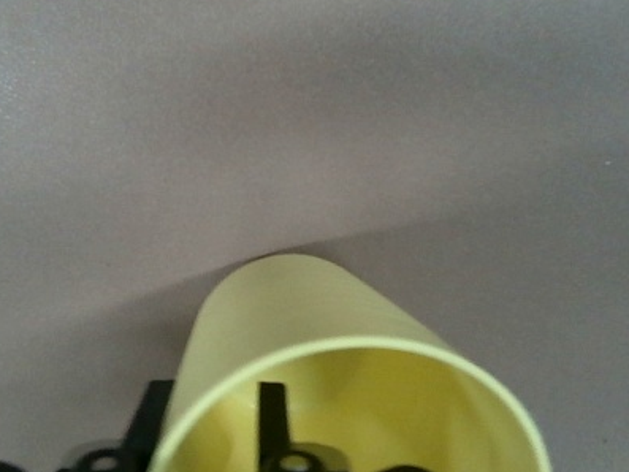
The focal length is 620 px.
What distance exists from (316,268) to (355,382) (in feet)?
0.141

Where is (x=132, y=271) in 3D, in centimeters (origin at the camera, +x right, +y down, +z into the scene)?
(-5.5, 1.1, 18.0)

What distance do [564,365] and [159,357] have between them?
13.1 centimetres

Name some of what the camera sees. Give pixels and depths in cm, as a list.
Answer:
- cup (376,426): 17.6 cm

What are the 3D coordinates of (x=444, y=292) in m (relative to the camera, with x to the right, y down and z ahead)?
(0.040, 0.017, 0.197)

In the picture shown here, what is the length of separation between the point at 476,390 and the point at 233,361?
0.183ft

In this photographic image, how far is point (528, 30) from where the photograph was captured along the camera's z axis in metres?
0.179

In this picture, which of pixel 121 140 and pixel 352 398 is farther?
pixel 352 398

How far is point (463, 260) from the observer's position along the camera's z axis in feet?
0.638

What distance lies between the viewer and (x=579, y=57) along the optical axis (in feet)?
0.600

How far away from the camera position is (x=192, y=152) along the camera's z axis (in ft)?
0.568

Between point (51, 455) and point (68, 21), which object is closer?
point (68, 21)

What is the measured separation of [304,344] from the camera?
10.7 centimetres

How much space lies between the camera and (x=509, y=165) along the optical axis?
189 mm

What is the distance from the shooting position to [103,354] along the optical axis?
18.5 centimetres

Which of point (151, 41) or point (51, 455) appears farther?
point (51, 455)

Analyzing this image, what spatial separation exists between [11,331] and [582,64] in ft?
0.612

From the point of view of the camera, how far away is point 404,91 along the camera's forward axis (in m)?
0.178
